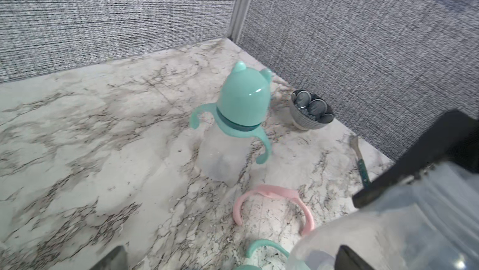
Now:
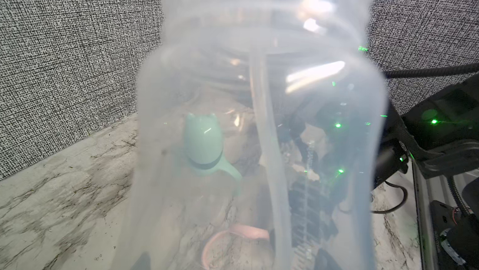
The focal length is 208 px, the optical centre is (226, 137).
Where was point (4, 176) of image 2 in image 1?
[10, 78]
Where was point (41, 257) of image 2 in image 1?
[51, 173]
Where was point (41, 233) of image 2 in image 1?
[52, 149]
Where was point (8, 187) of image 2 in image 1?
[16, 91]
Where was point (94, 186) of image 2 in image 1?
[110, 116]
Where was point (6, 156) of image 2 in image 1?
[15, 56]
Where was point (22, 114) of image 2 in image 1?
[40, 14]
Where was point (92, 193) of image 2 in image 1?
[108, 123]
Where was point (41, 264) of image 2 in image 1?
[52, 179]
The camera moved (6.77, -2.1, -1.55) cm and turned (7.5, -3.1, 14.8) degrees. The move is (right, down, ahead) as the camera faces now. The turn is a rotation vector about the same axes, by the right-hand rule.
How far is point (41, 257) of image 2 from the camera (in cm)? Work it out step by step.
Match in image 1: (51, 173)
Lens distortion: small, but non-square pixels can throw off triangulation
Estimated depth ~ 29.5 cm
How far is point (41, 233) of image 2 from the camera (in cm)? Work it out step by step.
Match in image 1: (52, 149)
Lens distortion: small, but non-square pixels can throw off triangulation
Estimated depth ~ 31.9 cm
